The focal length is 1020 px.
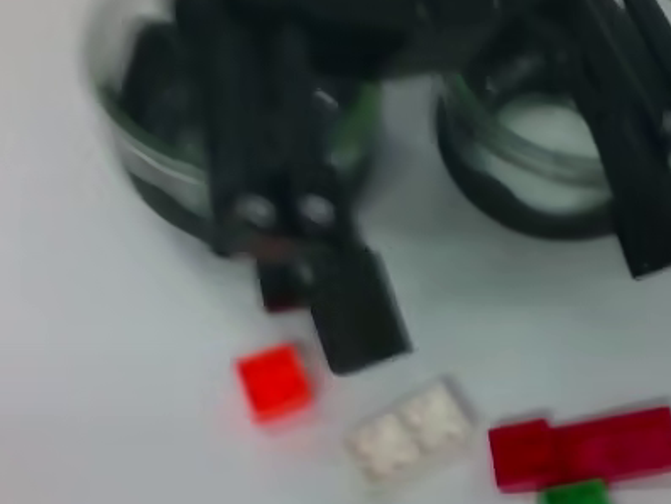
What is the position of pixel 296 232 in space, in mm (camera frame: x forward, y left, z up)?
(165, 6, 3)

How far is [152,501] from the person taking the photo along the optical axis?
0.874 ft

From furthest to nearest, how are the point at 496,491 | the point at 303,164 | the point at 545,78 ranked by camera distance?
1. the point at 545,78
2. the point at 496,491
3. the point at 303,164

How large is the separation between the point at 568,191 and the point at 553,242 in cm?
3.0

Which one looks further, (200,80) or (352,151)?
(352,151)

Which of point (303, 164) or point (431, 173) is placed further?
point (431, 173)

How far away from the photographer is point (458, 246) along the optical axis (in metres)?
0.299

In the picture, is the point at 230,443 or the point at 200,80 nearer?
the point at 200,80

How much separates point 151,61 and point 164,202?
40 millimetres

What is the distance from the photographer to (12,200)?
30.4cm

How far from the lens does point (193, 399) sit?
27.8 centimetres

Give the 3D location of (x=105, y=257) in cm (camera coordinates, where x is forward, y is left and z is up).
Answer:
(29.7, 6.5, -0.2)

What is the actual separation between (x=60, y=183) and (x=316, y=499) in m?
0.120

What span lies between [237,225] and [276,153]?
14 millimetres

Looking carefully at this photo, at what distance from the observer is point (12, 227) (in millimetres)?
301

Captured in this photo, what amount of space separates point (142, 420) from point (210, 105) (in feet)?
0.420

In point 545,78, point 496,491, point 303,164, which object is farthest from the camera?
point 545,78

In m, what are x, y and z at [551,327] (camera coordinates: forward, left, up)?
(0.287, -0.062, -0.021)

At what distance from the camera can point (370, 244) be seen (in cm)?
29.9

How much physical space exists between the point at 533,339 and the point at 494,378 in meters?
0.017

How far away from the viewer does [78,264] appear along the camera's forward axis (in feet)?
0.970

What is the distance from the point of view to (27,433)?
0.274 metres

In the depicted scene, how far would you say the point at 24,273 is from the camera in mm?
294
